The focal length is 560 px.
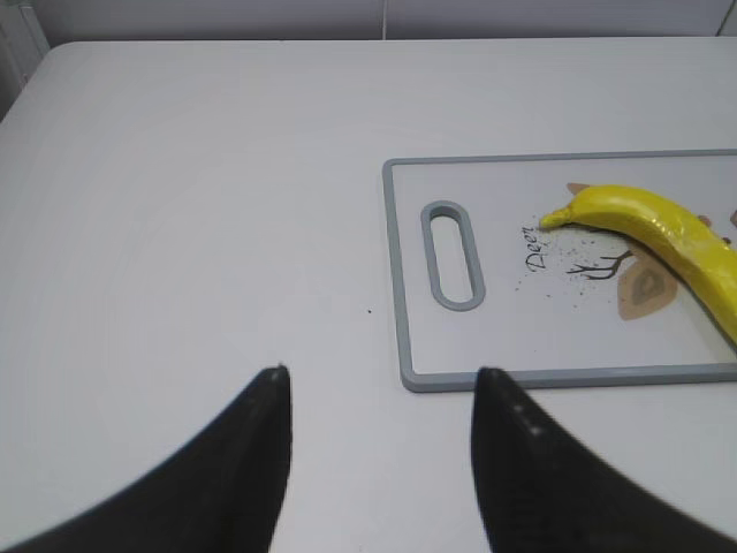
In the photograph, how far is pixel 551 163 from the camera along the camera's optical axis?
51.5 centimetres

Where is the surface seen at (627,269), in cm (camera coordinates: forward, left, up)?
(43.1, -19.3, -0.7)

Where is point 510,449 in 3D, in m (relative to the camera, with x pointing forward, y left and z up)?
(0.106, -0.026, -0.036)

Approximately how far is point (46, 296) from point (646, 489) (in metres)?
0.45

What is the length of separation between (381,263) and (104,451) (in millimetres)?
226

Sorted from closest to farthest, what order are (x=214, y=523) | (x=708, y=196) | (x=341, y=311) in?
1. (x=214, y=523)
2. (x=341, y=311)
3. (x=708, y=196)

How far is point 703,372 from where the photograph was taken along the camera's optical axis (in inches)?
14.77

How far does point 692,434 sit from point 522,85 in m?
0.38

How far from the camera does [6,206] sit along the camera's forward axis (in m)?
0.49

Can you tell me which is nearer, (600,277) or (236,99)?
(600,277)

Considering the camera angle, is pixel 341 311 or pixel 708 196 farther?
pixel 708 196

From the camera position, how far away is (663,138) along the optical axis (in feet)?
1.76

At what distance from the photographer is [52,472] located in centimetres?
33.9

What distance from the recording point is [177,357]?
0.39 meters

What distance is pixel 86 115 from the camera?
1.884 feet

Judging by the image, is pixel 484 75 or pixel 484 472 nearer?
pixel 484 472

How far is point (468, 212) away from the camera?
47.3 cm

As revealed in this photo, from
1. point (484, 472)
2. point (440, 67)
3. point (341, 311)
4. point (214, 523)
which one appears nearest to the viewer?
point (214, 523)

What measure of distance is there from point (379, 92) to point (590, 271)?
0.29 metres

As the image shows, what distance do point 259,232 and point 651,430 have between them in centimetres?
31.7

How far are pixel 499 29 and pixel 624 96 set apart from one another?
17.5 cm

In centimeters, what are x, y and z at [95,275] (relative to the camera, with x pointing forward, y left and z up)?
(43.8, 21.3, -1.2)

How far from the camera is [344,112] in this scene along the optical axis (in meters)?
0.57
